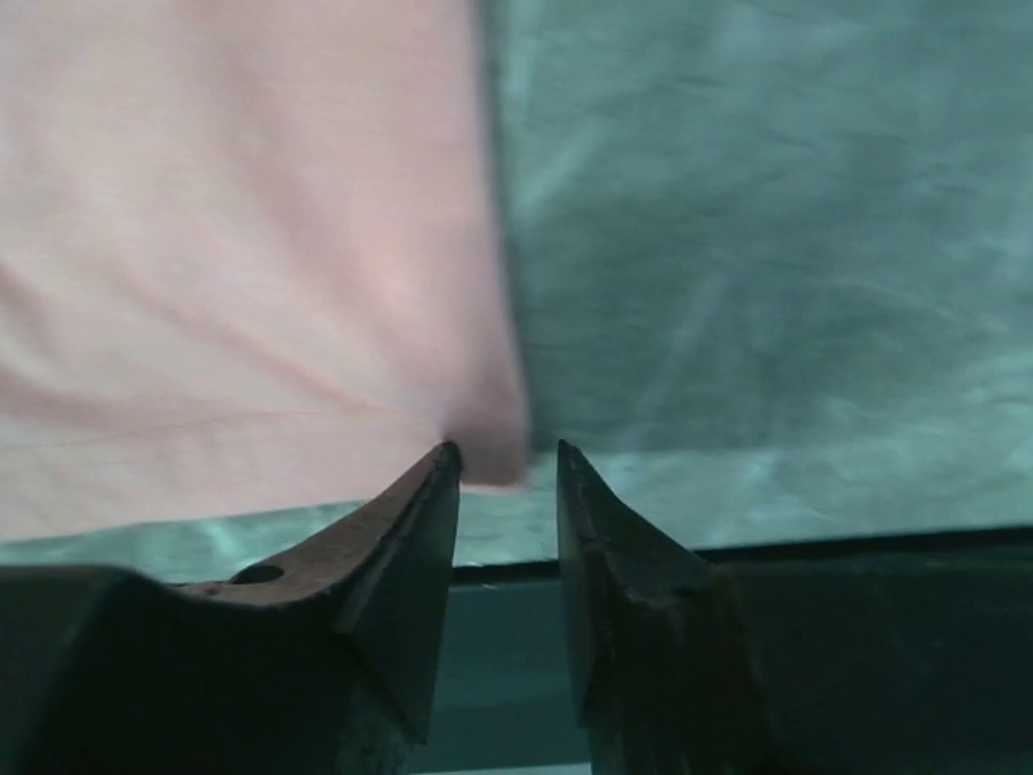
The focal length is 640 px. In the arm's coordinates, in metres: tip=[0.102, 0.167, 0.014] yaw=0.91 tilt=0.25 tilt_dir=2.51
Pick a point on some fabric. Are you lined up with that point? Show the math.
Fabric: at (255, 307)
Where the gripper would land: (507, 443)
Offset right in the picture ≈ -0.051 m
Offset up in the picture ≈ 0.039 m
Picture right, in the arm's axes = (cos(yaw), sin(yaw)) = (cos(0.91), sin(0.91)) = (0.614, 0.790)
Picture up, in the arm's axes = (-sin(yaw), cos(yaw)) = (-0.790, 0.614)
Move = offset right × picture right + offset up × picture up = -0.051 × (0.614, 0.790) + 0.039 × (-0.790, 0.614) = (-0.062, -0.016) m
Goal = tip + move = (0.102, 0.167) + (-0.062, -0.016) = (0.040, 0.151) m
Length of the move = √((-0.062)² + (-0.016)²) = 0.064 m
Lined up (within 0.02 m)? 0.064 ≥ 0.02, so no
